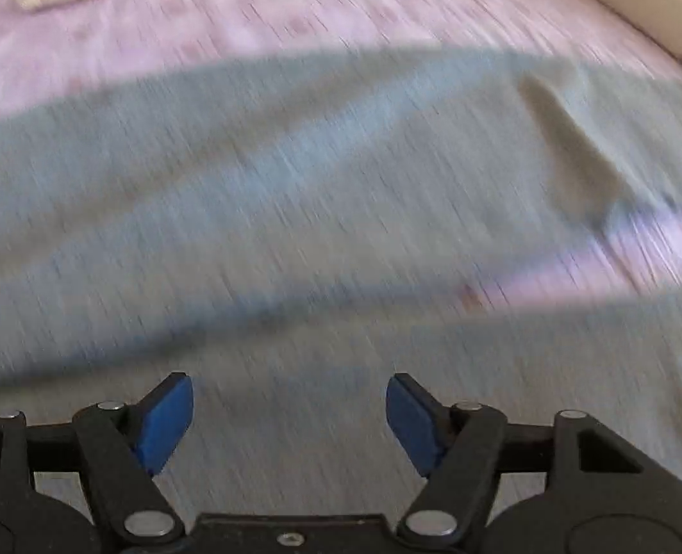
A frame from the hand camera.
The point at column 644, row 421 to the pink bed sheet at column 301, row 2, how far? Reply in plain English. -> The actual distance between the point at column 644, row 421 and the pink bed sheet at column 301, row 2 is close to 37.9 cm.
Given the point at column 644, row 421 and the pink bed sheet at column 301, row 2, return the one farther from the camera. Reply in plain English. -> Of the point at column 644, row 421 and the pink bed sheet at column 301, row 2, the one farther from the camera is the pink bed sheet at column 301, row 2.
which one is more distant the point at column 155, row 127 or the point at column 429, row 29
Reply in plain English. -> Comparing the point at column 155, row 127 with the point at column 429, row 29, the object at greater depth is the point at column 429, row 29.
